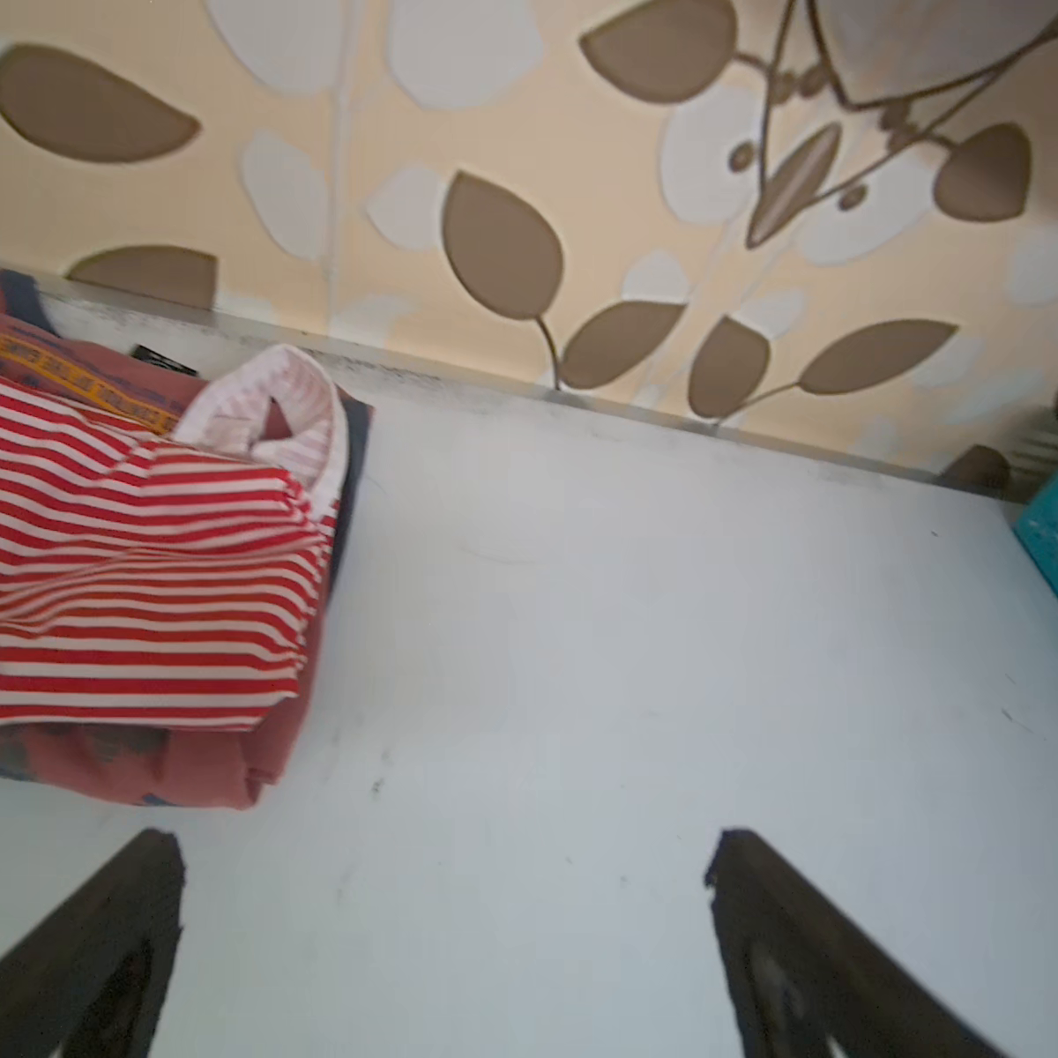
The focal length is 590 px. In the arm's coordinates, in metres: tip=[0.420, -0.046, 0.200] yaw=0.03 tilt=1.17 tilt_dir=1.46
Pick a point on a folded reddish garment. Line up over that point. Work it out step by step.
Folded reddish garment: at (208, 778)
Where the gripper would land: (305, 966)
Gap right in the picture ≈ -0.050 m
Gap up in the picture ≈ 0.054 m
Picture right, in the arm's axes = (cos(yaw), sin(yaw)) = (cos(0.03), sin(0.03)) = (1.000, 0.030)
Picture up, in the arm's axes = (-sin(yaw), cos(yaw)) = (-0.030, 1.000)
Move = gap right × picture right + gap up × picture up = -0.050 × (1.000, 0.030) + 0.054 × (-0.030, 1.000) = (-0.052, 0.052) m
Target = tip + move = (0.420, -0.046) + (-0.052, 0.052) = (0.368, 0.006) m
Length of the move = √((-0.052)² + 0.052²) = 0.074 m
Already lined up (within 0.02 m)? 0.074 ≥ 0.02, so no
